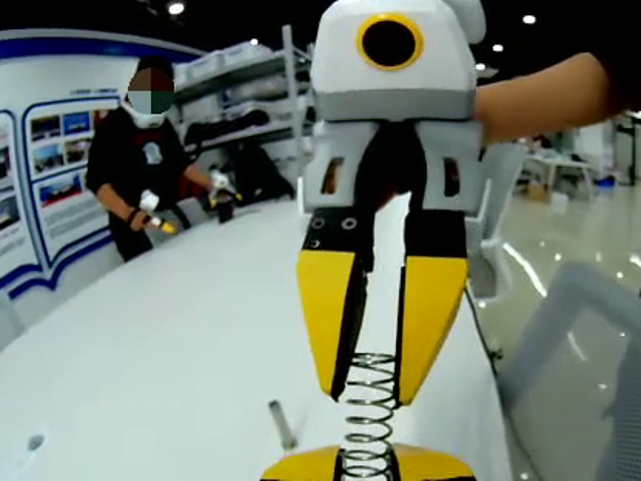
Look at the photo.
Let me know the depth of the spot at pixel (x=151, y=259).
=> 1113 mm
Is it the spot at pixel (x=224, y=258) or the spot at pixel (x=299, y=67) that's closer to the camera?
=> The spot at pixel (x=224, y=258)
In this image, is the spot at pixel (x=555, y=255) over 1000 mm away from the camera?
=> Yes
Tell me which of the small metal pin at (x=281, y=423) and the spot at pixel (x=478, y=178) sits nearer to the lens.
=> The spot at pixel (x=478, y=178)
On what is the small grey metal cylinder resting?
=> On the white table
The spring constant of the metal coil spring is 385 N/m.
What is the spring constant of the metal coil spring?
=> 385 N/m
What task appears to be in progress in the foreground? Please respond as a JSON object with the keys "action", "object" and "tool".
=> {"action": "holding", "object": "metal coil spring", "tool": "yellow-tipped grippers"}
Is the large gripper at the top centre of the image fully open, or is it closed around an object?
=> Closed around an object
